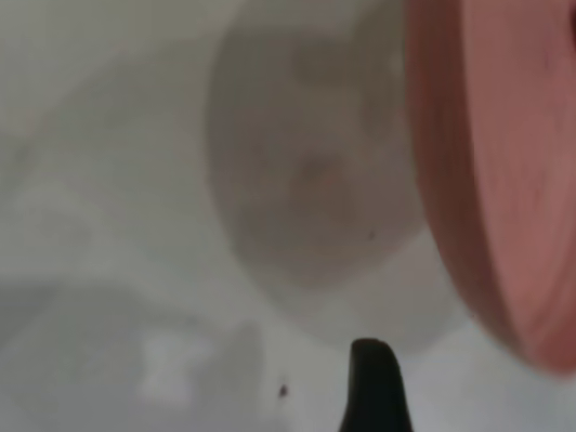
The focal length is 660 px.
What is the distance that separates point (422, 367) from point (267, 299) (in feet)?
0.291

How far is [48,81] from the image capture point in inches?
11.16

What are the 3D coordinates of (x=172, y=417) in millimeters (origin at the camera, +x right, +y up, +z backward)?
(-49, -86, -281)

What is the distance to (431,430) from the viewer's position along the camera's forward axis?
12.84 inches

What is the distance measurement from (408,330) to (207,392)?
0.107m

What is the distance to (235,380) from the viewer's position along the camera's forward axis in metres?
0.293

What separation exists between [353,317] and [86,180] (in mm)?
140

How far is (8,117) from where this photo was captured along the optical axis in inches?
10.85

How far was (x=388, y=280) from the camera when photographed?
33.1cm

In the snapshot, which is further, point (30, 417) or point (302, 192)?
point (302, 192)

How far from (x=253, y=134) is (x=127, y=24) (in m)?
0.075

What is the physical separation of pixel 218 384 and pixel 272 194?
0.090 m

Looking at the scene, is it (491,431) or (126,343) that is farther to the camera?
(491,431)

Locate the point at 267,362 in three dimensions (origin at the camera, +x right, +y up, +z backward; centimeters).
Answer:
(-0.9, -6.7, -30.0)

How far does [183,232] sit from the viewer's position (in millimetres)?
295

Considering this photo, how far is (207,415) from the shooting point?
11.25 inches

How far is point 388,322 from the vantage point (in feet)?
1.074

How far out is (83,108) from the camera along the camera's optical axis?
0.943 feet

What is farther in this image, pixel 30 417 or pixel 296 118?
pixel 296 118

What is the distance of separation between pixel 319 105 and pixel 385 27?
0.197ft

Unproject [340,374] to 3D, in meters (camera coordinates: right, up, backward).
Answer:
(0.025, -0.075, -0.313)
